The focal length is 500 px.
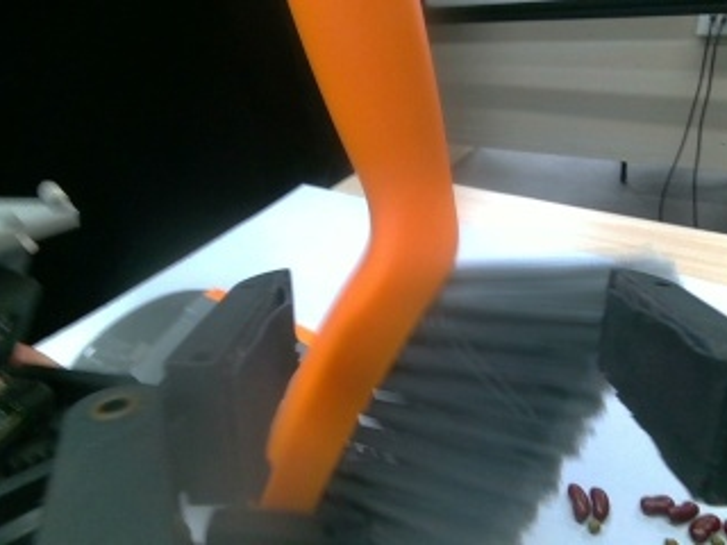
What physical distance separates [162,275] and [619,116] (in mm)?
1268

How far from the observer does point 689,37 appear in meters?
1.096

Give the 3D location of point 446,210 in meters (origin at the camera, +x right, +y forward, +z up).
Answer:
(0.015, 0.090, 0.011)

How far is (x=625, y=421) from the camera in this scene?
25.4cm

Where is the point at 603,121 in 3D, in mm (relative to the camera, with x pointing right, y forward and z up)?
(669, 1321, 422)

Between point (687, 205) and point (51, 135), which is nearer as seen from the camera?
point (51, 135)

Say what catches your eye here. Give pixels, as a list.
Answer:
- dark bristles (491, 384)

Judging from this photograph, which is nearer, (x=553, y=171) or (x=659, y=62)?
(x=659, y=62)

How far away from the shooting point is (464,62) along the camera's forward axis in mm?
1489

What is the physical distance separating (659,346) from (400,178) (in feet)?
0.171

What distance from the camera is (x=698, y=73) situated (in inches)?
44.04

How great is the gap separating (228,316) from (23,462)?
0.094 meters

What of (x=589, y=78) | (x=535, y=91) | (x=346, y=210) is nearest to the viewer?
(x=346, y=210)

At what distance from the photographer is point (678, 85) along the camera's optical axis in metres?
1.159

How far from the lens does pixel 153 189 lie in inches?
34.90

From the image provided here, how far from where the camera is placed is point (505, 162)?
2.032 m

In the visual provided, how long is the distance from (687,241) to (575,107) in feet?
3.601

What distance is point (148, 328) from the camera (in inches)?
15.67
